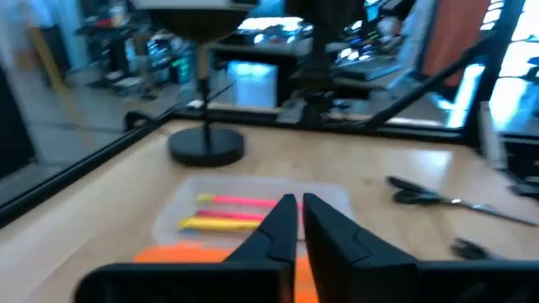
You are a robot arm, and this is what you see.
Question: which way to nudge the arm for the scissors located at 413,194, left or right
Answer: right

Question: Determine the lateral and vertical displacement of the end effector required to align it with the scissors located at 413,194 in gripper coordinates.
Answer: right by 8.2 in; down by 5.8 in

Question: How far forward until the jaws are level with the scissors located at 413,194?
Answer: approximately 10.9 in

